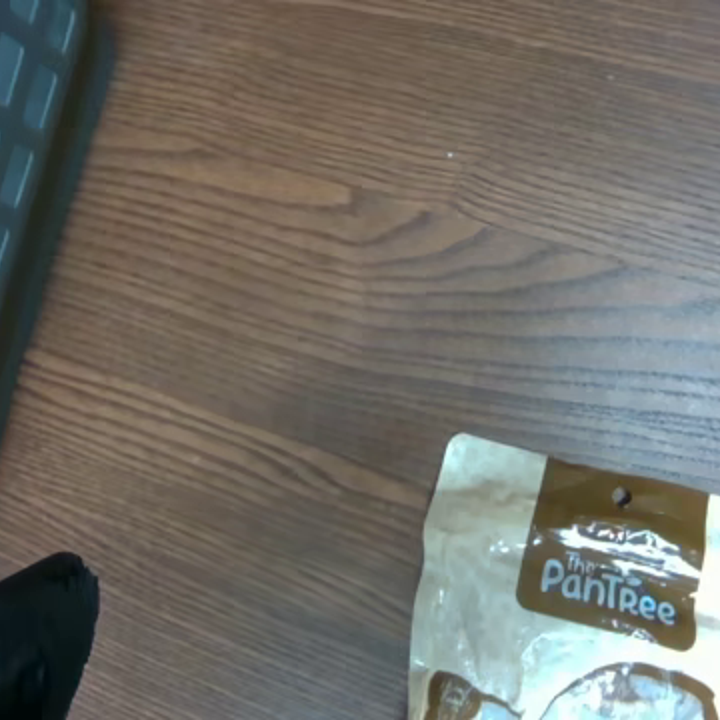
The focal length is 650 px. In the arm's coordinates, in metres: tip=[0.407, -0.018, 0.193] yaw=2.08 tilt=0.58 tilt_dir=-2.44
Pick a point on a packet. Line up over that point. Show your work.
Packet: pixel (601, 591)
Going straight down, the gripper lands at: (481, 489)
Error right in the picture ≈ 0.049 m
Error up in the picture ≈ -0.039 m
Picture right, in the arm's axes = (cos(yaw), sin(yaw)) = (cos(2.08), sin(2.08)) = (-0.487, 0.873)
Picture up, in the arm's axes = (-sin(yaw), cos(yaw)) = (-0.873, -0.487)
Move = error right × picture right + error up × picture up = 0.049 × (-0.487, 0.873) + (-0.039) × (-0.873, -0.487) = (0.010, 0.062) m
Target = tip + move = (0.407, -0.018) + (0.010, 0.062) = (0.417, 0.044) m
Distance to move = √(0.010² + 0.062²) = 0.063 m
Already lined up (within 0.02 m)? 0.063 ≥ 0.02, so no
